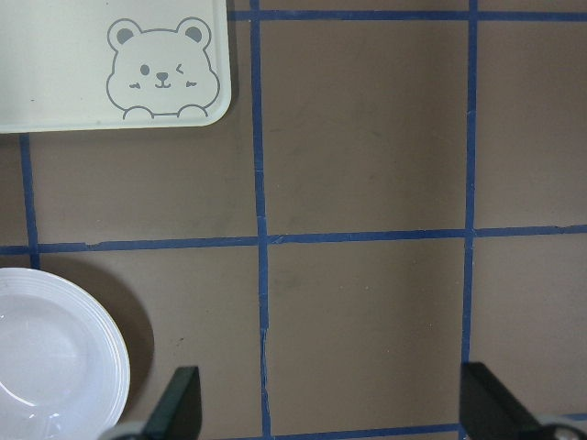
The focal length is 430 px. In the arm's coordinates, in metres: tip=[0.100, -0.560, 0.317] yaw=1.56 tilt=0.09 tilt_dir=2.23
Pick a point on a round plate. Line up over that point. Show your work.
Round plate: pixel (64, 357)
Going straight down, the gripper lands at: (286, 256)
Offset right in the picture ~ -0.249 m
Offset up in the picture ~ -0.105 m
Picture right, in the arm's axes = (cos(yaw), sin(yaw)) = (cos(1.56), sin(1.56)) = (0.011, 1.000)
Picture up, in the arm's axes = (-sin(yaw), cos(yaw)) = (-1.000, 0.011)
Move = offset right * picture right + offset up * picture up = -0.249 * (0.011, 1.000) + (-0.105) * (-1.000, 0.011) = (0.102, -0.250) m
Target = tip + move = (0.100, -0.560) + (0.102, -0.250) = (0.202, -0.810) m
Length of the move = sqrt(0.102**2 + (-0.250)**2) = 0.270 m
Lined up before moving (within 0.02 m)? 0.270 >= 0.02, so no
